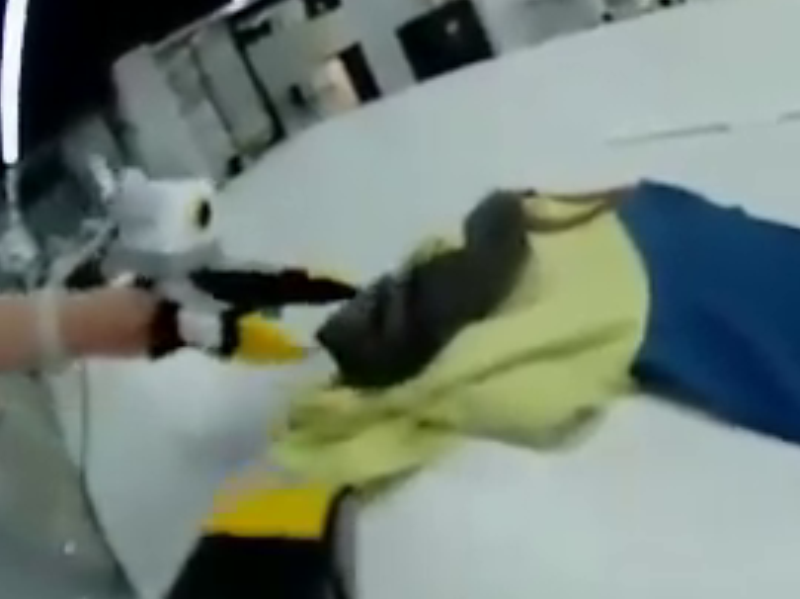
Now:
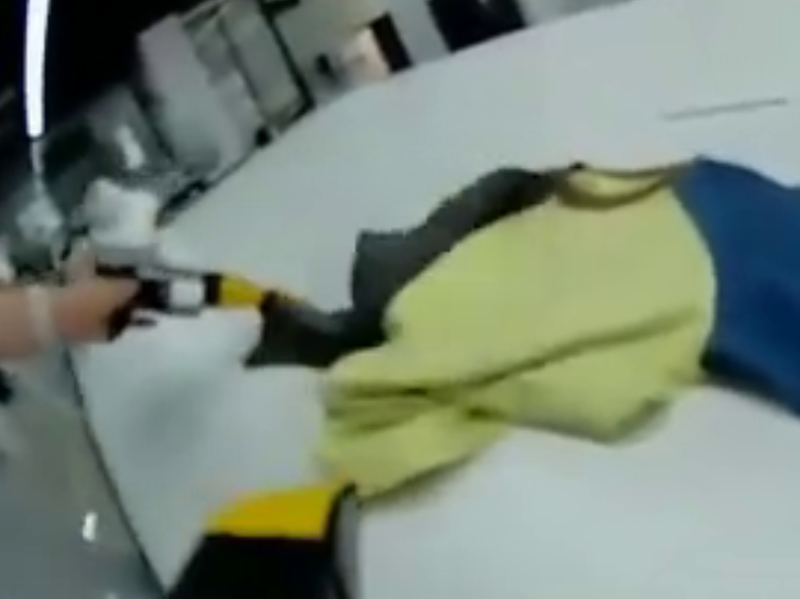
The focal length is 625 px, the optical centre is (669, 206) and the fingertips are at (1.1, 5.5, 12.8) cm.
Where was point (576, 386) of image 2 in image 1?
[517, 397]
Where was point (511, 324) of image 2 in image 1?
[460, 340]
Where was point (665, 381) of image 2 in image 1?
[598, 391]
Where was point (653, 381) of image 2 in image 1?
[587, 391]
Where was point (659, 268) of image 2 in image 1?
[598, 285]
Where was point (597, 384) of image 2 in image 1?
[535, 394]
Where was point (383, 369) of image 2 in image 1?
[342, 383]
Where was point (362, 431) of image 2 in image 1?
[320, 442]
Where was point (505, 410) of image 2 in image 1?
[452, 421]
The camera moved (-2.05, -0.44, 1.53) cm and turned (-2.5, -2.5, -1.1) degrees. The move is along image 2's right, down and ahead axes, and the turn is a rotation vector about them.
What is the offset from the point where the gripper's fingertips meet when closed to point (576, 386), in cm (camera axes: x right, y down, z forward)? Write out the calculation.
Same point in image 1: (517, 397)
Lens distortion: too large to triangulate
Estimated depth ≈ 30.0 cm
Right of the camera ≈ -4.6 cm
Down from the camera ≈ 8.9 cm
Offset = (right, down, depth) − fingertips = (-4.6, 8.9, 30.0) − (1.1, 5.5, 12.8) = (-5.7, 3.4, 17.2) cm
If I closed now, would that point be between the fingertips? no
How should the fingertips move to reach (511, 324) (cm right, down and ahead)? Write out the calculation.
Same point in image 1: (460, 340)
Lens distortion: too large to triangulate
Estimated depth ≈ 34.8 cm
Right of the camera ≈ -9.1 cm
Down from the camera ≈ 6.8 cm
Offset = (right, down, depth) − fingertips = (-9.1, 6.8, 34.8) − (1.1, 5.5, 12.8) = (-10.2, 1.3, 22.0) cm
If I closed now, would that point be between the fingertips? no
